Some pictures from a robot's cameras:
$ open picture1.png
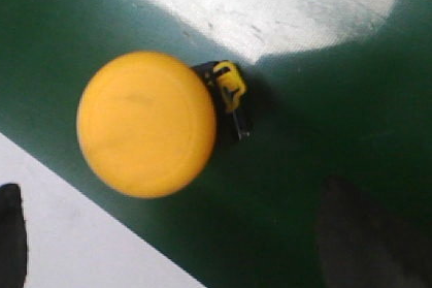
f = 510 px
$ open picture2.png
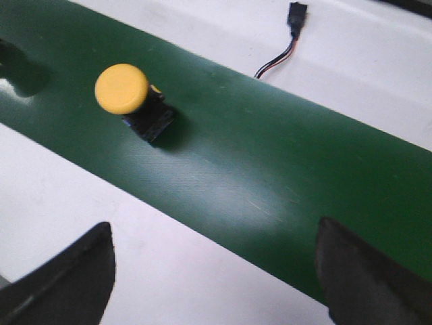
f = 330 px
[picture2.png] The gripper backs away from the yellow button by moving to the right.
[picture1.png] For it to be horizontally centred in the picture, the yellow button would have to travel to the right.
